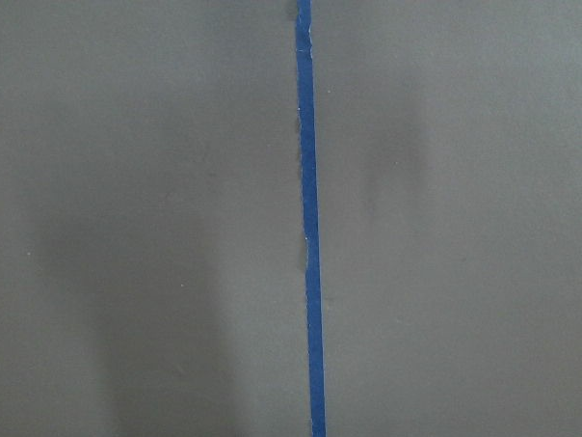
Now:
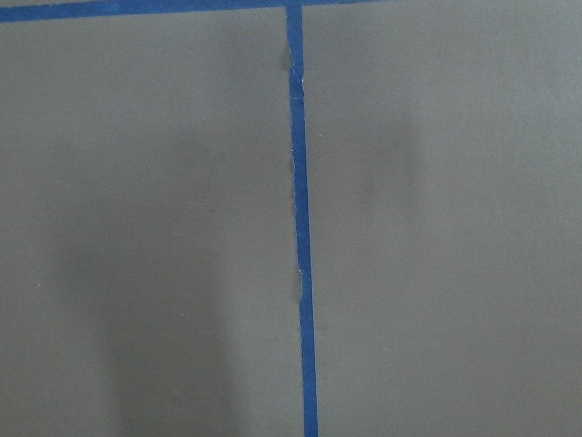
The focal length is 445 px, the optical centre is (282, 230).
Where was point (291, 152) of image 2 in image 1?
[297, 111]
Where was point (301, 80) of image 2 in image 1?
[308, 30]
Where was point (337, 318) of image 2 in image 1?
[346, 288]
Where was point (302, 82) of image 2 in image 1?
[309, 32]
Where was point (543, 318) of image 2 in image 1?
[562, 288]
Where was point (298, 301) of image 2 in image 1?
[304, 270]
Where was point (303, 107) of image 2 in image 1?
[310, 60]
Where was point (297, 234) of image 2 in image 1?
[303, 200]
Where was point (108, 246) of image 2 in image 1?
[101, 212]
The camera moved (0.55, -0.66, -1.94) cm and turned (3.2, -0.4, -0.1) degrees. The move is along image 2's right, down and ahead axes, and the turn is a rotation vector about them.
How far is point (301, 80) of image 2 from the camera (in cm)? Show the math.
In image 1: (308, 30)
Lens distortion: small
Without the rotation = (308, 30) rotated by (-3.2, 0.4, 0.1) degrees = (311, 59)
Shift in y = 59 - 80 = -21 px
Pixels from centre = 59 - 230 = -171 px
Depth = (focal length * move down - pixels from centre * move ahead) / shift = (445 * (-0.66) - (-171) * (-1.94)) / (-21) = (-293.7 - 331.74) / (-21) = -625.44 / (-21) = 29.8 cm
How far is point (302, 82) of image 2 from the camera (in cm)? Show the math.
In image 1: (309, 32)
Lens distortion: small
Without the rotation = (309, 32) rotated by (-3.2, 0.4, 0.1) degrees = (312, 61)
Shift in y = 61 - 82 = -21 px
Pixels from centre = 61 - 230 = -169 px
Depth = (focal length * move down - pixels from centre * move ahead) / shift = (445 * (-0.66) - (-169) * (-1.94)) / (-21) = (-293.7 - 327.86) / (-21) = -621.56 / (-21) = 29.6 cm
